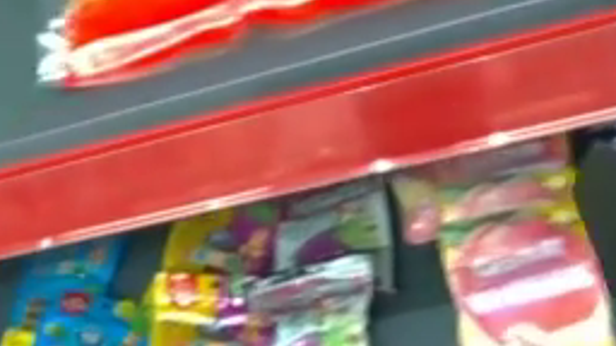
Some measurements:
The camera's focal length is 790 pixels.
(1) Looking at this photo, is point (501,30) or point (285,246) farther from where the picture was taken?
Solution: Point (285,246)
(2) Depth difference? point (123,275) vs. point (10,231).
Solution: ~42.6 cm
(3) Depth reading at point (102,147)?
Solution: ~30.3 cm
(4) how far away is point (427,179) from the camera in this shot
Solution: ~71.4 cm
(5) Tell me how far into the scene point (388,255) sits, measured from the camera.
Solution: ~68.1 cm
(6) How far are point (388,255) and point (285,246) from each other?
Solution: ~9.5 cm
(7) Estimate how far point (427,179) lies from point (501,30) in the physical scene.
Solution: ~43.6 cm
